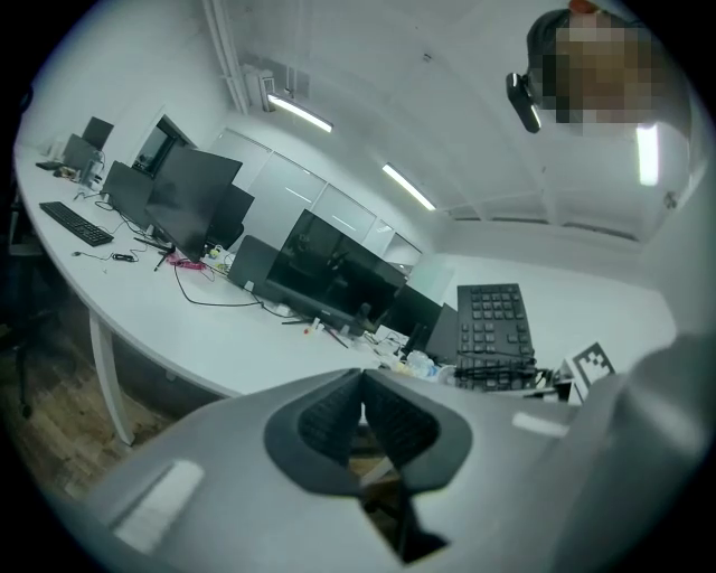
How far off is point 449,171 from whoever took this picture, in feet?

8.3

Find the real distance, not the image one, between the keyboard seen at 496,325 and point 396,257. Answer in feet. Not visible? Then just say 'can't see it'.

11.9

